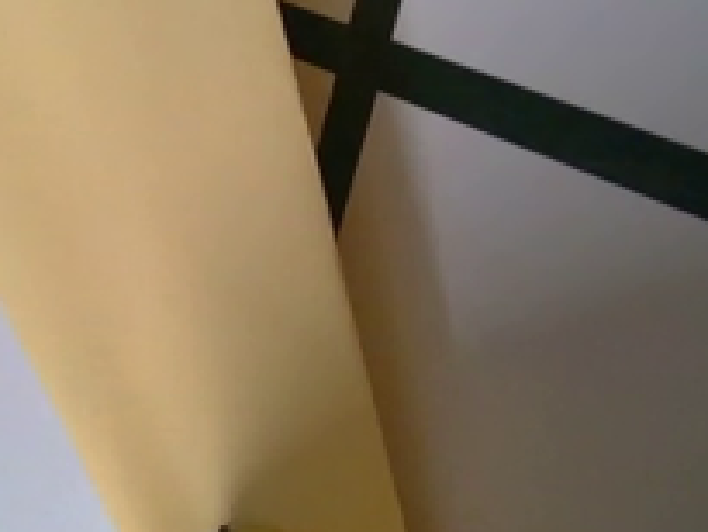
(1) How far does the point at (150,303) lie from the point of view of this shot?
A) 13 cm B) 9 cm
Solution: B)
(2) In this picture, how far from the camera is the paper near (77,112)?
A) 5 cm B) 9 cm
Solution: B)
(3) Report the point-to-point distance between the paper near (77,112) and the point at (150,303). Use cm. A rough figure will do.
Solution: 2 cm.
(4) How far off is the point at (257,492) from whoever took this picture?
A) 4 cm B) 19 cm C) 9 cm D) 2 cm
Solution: C)
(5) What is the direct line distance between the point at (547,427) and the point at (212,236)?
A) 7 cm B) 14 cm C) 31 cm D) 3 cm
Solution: D)
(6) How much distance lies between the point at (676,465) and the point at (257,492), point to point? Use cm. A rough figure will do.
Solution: 4 cm.
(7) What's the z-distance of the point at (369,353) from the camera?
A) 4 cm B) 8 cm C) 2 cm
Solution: B)
